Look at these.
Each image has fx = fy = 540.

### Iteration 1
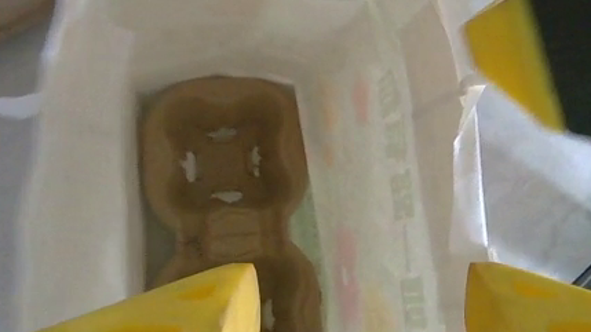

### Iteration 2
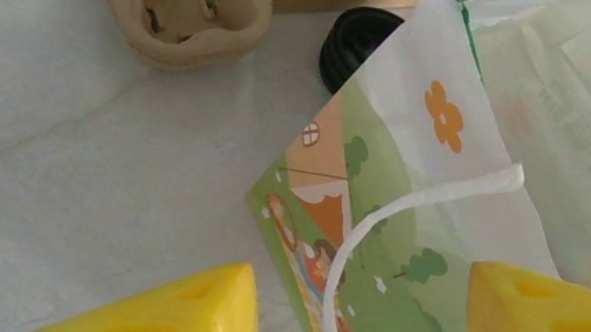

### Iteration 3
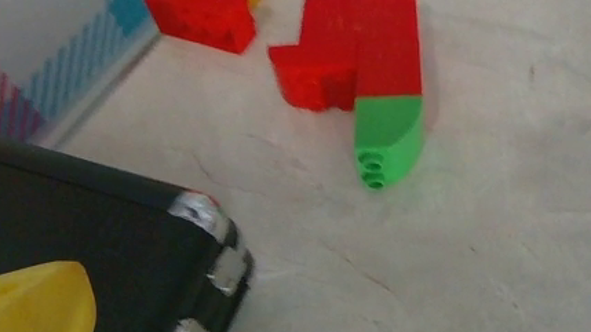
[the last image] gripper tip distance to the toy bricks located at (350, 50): 19.0 centimetres.
